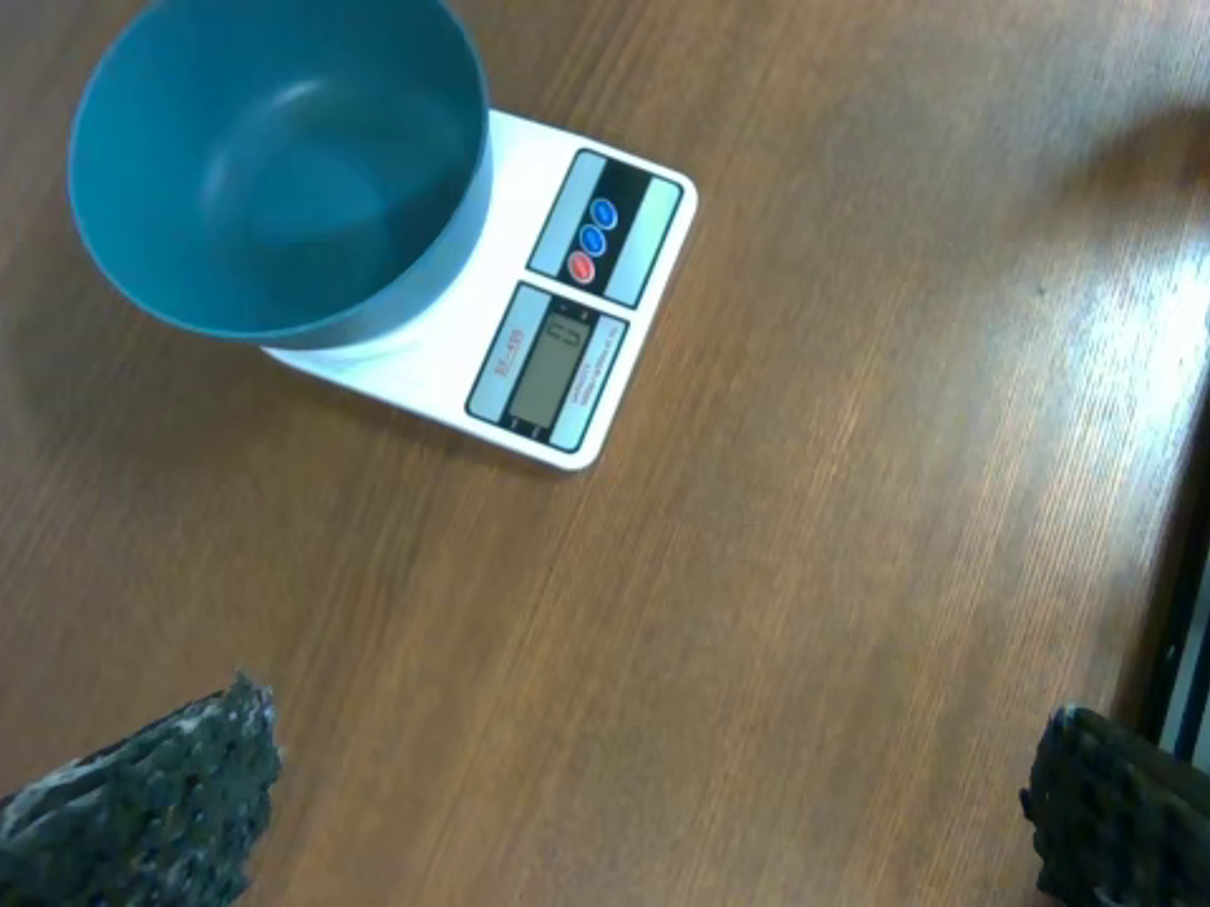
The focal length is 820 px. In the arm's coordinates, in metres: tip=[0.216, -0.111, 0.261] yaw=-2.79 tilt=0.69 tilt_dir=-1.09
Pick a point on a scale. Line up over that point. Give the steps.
Scale: pixel (510, 364)
Spot straight below the gripper: (726, 671)
Offset right in the picture ≈ -0.098 m
Offset up in the picture ≈ 0.135 m
Picture right, in the arm's axes = (cos(yaw), sin(yaw)) = (cos(-2.79), sin(-2.79)) = (-0.939, -0.344)
Picture up, in the arm's axes = (-sin(yaw), cos(yaw)) = (0.344, -0.939)
Move = offset right × picture right + offset up × picture up = -0.098 × (-0.939, -0.344) + 0.135 × (0.344, -0.939) = (0.138, -0.093) m
New position = tip + move = (0.216, -0.111) + (0.138, -0.093) = (0.354, -0.204) m
Length of the move = √(0.138² + (-0.093)²) = 0.166 m
Lined up already (within 0.02 m)? 0.166 ≥ 0.02, so no
